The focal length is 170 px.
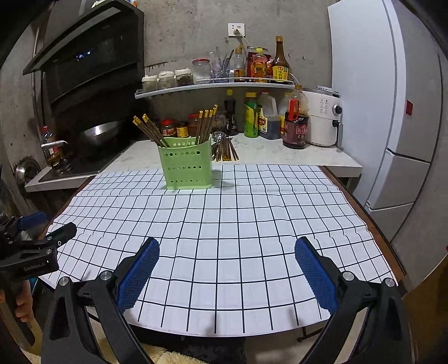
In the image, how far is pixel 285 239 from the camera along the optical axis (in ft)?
1.045

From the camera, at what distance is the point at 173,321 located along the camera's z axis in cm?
19.2

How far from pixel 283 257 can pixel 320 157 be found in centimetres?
55.3

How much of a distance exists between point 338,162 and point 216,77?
26.72 inches

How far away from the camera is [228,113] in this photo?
838 mm

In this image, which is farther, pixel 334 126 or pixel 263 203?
pixel 334 126

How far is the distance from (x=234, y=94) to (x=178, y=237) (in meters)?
0.772

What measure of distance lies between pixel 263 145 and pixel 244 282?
0.647m

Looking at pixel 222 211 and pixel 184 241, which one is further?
pixel 222 211

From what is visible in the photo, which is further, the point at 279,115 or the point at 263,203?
the point at 279,115

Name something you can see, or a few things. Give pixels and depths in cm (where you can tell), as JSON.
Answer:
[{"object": "dark jar", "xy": [295, 130], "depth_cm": 68.0}, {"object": "black hood", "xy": [92, 59]}, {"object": "marble counter", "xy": [279, 155], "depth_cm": 67.0}, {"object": "white air fryer", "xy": [322, 117], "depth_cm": 67.2}, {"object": "shelf", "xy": [213, 87]}, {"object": "white fridge", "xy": [370, 111]}]

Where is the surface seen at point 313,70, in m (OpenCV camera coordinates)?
(0.496, -0.688, 0.708)

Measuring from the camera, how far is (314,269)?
8.0 centimetres

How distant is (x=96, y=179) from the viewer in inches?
21.91

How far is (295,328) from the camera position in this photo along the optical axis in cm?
17.5

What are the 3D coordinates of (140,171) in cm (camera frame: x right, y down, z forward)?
(-32.5, -7.6, 59.4)

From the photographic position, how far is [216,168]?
1.907 ft

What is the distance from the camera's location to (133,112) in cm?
83.1
